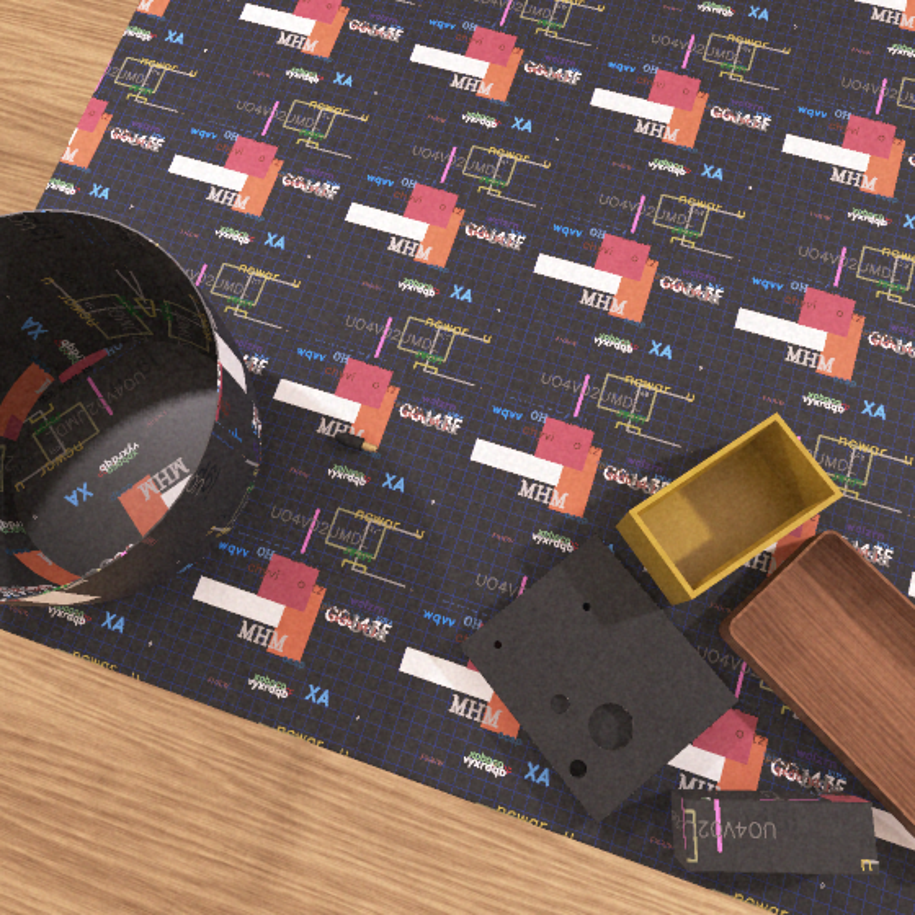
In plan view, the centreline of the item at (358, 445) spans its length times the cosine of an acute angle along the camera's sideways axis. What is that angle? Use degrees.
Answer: 20
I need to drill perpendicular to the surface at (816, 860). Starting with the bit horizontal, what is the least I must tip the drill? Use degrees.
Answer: 90
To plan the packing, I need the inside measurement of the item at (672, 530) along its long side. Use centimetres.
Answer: 11
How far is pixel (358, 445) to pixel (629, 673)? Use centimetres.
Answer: 24
